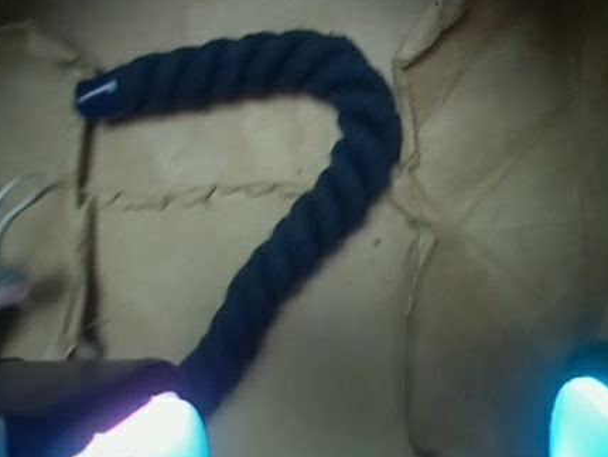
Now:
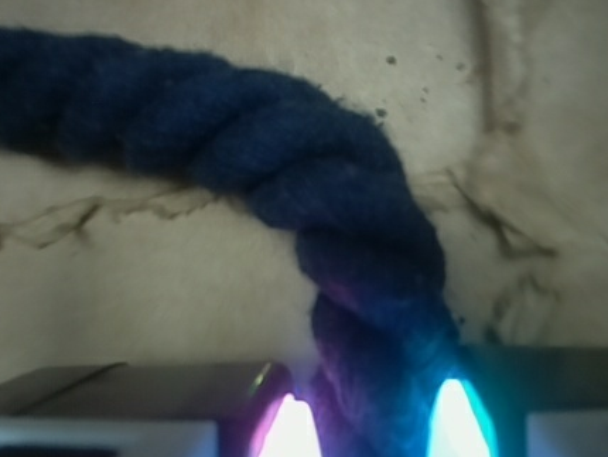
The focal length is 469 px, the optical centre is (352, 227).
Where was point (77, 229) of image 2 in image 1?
[204, 200]
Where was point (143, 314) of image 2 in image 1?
[237, 242]
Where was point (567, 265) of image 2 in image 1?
[433, 232]
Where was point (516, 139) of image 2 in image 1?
[413, 173]
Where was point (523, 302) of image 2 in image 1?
[412, 247]
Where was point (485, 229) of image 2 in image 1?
[397, 213]
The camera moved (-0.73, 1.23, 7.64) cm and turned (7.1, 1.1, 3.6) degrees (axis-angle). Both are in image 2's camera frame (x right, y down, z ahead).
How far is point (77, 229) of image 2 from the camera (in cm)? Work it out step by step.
Match in image 1: (204, 200)
Lens distortion: too large to triangulate
Depth by eye ≈ 6.8 cm
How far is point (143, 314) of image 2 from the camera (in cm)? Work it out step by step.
Match in image 1: (237, 242)
Lens distortion: small
With the camera's turn undone = (237, 242) rotated by (-7.1, -1.1, -3.6) degrees = (229, 309)
Disparity in x = 229 − 143 = 86 px
Pixels from centre = 229 − 352 = -123 px
Depth = (focal length × move right − pixels from centre × move ahead) / disparity = (469 × (-0.73) − (-123) × 7.64) / 86 = (-342.37 − (-939.72)) / 86 = 597.35 / 86 = 6.9 cm
